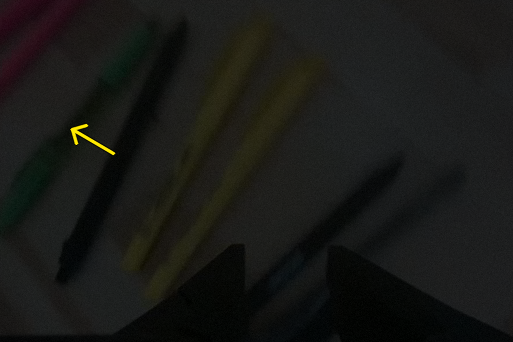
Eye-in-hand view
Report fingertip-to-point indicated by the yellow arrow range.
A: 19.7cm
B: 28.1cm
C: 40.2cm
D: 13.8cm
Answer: D
